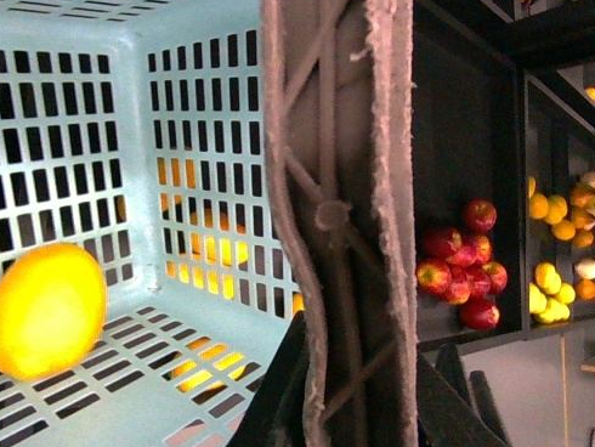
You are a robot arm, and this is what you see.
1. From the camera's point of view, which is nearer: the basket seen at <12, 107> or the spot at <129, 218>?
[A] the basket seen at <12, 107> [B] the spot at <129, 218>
[A] the basket seen at <12, 107>
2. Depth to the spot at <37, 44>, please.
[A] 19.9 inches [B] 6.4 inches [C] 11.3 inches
[C] 11.3 inches
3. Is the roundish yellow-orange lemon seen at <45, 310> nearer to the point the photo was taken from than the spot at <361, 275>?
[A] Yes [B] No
[B] No
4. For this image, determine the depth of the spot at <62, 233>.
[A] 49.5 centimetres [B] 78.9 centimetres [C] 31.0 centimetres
[C] 31.0 centimetres
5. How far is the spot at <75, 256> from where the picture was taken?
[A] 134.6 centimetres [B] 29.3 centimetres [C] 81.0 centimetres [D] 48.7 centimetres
[B] 29.3 centimetres
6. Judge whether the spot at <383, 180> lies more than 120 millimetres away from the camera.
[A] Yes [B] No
[B] No
